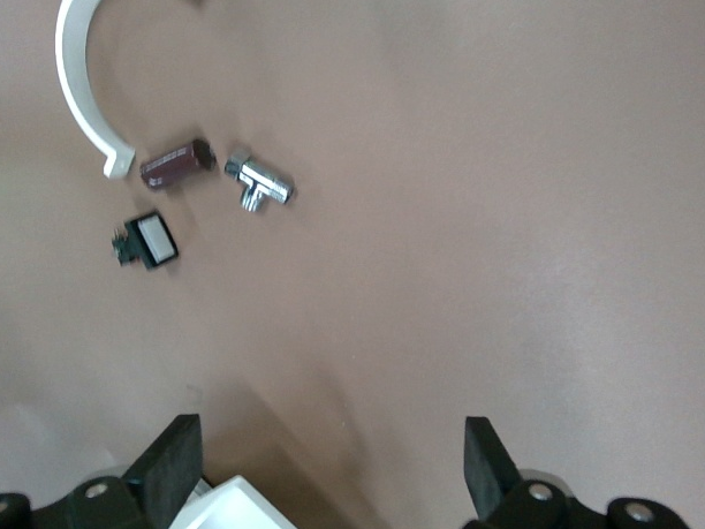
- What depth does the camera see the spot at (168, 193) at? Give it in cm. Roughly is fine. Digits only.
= 43
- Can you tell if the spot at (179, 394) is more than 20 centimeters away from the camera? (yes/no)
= Yes
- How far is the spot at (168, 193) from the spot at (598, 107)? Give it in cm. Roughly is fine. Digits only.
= 37
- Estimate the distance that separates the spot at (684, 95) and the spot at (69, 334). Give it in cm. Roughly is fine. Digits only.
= 63
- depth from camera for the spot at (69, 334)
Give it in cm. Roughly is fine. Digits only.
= 53
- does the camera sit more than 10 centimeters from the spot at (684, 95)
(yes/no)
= Yes
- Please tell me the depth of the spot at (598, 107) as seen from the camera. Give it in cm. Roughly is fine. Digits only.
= 31
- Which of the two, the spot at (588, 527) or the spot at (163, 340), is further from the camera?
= spot at (163, 340)
